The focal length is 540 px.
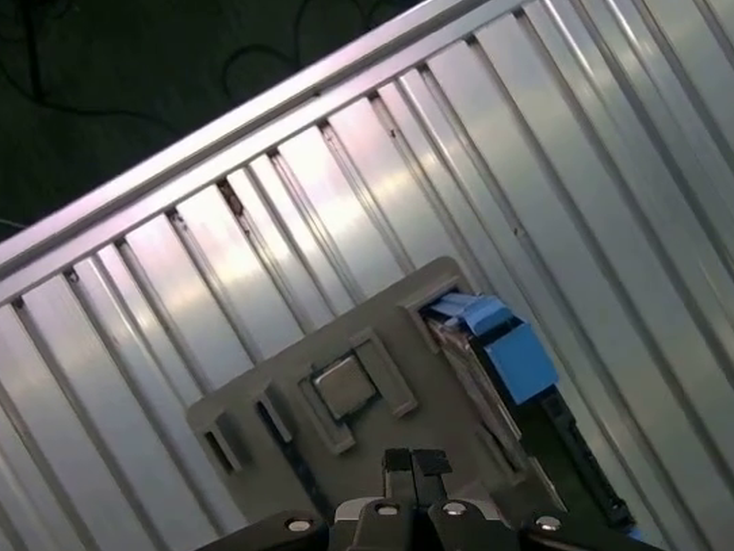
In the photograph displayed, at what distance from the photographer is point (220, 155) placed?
1.211 ft

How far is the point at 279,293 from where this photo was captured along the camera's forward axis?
14.54 inches

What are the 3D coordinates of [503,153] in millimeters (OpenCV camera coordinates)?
(95, -85, 372)

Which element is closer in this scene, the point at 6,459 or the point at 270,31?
the point at 6,459

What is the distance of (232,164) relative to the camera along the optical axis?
1.208 ft

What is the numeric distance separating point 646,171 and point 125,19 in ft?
4.004

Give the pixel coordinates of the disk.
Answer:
(473, 375)

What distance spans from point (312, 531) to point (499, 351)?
119mm

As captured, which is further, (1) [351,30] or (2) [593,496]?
(1) [351,30]

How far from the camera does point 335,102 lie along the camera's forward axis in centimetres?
36.9

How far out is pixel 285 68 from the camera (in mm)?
1203

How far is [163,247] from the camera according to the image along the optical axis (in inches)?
14.47

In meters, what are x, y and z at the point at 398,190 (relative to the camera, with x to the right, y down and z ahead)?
(0.022, -0.059, 0.370)

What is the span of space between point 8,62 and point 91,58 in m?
0.185

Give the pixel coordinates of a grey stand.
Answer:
(274, 409)

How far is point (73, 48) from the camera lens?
3.941ft

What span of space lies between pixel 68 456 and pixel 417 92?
34.5 centimetres

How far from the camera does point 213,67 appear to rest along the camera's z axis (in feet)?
3.943

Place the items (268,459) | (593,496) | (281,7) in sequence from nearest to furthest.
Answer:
(593,496)
(268,459)
(281,7)
